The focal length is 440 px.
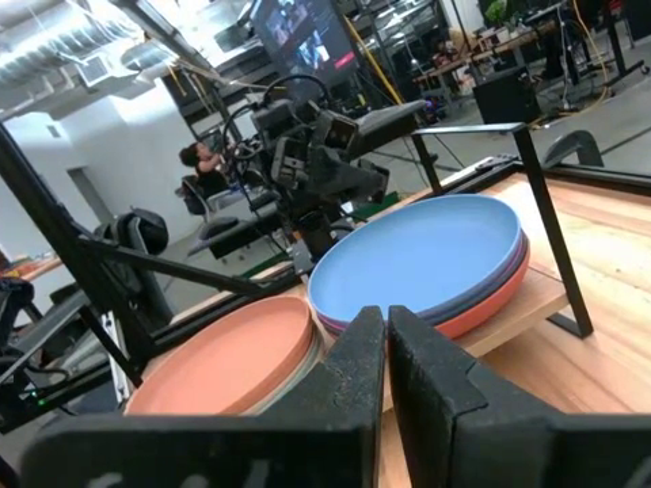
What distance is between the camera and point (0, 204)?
4251mm

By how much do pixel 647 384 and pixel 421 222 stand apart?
22.8 centimetres

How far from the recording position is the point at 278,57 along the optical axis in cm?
146.9

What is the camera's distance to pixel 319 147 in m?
0.565

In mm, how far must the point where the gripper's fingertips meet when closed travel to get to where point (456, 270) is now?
262

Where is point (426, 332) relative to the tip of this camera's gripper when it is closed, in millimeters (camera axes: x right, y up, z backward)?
(4, 2, 22)

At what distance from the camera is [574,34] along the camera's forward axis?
4234 mm

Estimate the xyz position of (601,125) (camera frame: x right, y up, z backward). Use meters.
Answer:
(2.214, 0.952, -3.418)

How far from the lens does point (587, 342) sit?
328 millimetres

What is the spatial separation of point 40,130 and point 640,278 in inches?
213.04

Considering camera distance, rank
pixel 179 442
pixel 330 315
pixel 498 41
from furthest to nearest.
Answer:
pixel 498 41, pixel 330 315, pixel 179 442

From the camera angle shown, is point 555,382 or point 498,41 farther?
point 498,41

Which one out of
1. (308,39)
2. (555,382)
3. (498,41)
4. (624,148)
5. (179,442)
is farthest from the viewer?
(498,41)

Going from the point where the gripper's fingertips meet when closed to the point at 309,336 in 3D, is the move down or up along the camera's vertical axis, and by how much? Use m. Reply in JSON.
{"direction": "down", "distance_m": 0.058}

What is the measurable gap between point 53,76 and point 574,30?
519.8 cm

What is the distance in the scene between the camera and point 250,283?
30.04 inches

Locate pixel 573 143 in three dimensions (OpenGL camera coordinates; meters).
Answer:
(0.382, 0.156, -0.661)

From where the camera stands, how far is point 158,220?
6.620 feet

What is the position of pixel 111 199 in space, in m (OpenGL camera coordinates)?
(-2.317, 0.480, -4.908)

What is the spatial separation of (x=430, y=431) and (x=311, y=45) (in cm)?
136.3

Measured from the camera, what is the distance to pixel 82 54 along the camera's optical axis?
4257mm

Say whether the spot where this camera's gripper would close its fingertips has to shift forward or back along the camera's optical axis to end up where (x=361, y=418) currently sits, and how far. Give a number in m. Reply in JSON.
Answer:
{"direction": "back", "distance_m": 0.052}

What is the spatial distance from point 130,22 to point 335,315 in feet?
15.998

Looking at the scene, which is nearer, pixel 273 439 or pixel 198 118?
pixel 273 439

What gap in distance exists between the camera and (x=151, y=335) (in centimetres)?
80.4

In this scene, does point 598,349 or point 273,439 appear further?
point 598,349

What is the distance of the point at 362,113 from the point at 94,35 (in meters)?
3.901
